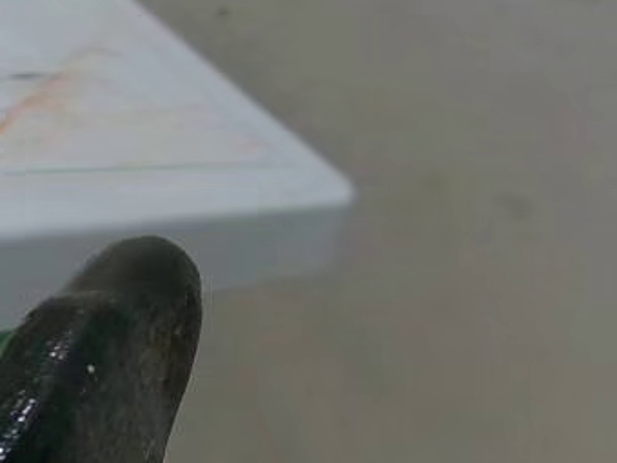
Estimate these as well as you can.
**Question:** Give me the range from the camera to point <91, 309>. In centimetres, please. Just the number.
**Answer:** 7.8

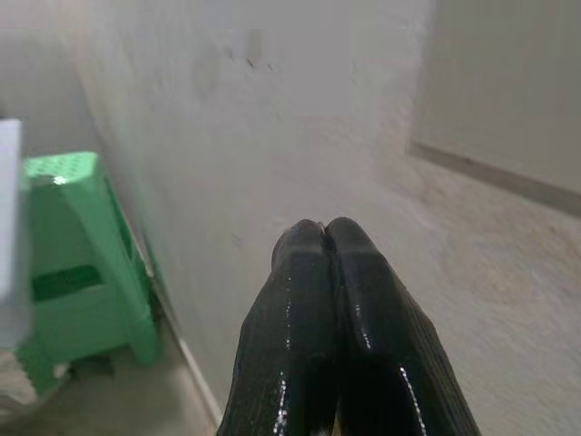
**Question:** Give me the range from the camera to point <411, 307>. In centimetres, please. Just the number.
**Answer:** 6.7

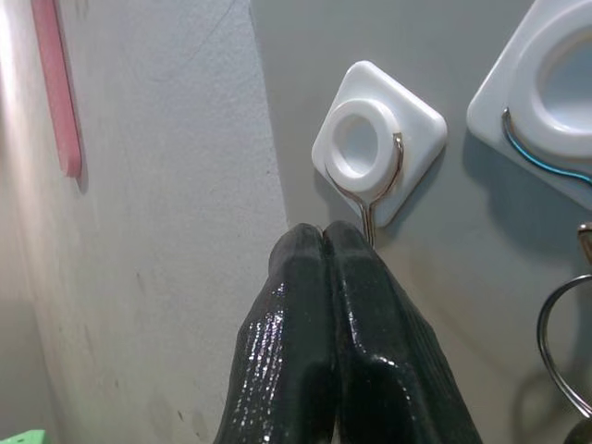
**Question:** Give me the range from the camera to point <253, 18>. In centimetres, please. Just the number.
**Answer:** 14.8

